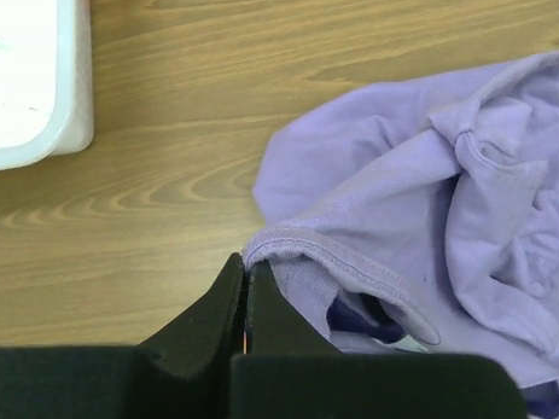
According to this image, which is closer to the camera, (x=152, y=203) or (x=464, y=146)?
(x=464, y=146)

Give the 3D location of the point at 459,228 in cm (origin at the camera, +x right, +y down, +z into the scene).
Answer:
(10.8, 1.2, 28.5)

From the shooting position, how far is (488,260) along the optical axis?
28.7 cm

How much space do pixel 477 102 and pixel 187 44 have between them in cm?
23.8

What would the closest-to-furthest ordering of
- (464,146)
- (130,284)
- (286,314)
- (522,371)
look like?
(286,314), (464,146), (522,371), (130,284)

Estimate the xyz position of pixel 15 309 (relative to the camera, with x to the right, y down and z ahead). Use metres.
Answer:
(-0.216, 0.082, 0.379)

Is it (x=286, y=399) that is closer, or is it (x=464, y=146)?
(x=286, y=399)

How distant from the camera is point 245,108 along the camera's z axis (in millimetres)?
382

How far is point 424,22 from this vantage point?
376mm

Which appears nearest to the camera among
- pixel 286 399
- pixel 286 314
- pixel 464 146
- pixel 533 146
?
pixel 286 399

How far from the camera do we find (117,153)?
38.8 centimetres

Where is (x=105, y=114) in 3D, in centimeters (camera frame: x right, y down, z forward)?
(-14.7, -8.0, 39.3)

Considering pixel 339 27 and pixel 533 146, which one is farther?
pixel 339 27

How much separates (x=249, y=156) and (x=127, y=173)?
10.2cm

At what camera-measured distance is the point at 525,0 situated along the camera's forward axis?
370mm

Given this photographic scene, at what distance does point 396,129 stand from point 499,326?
14.9cm

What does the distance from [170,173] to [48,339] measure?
0.165m

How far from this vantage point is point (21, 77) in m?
0.362

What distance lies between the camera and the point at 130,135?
1.277 feet

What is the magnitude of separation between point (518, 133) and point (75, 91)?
272 mm

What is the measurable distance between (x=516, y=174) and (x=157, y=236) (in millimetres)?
258

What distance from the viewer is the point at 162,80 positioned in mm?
393

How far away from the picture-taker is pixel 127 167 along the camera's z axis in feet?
1.265
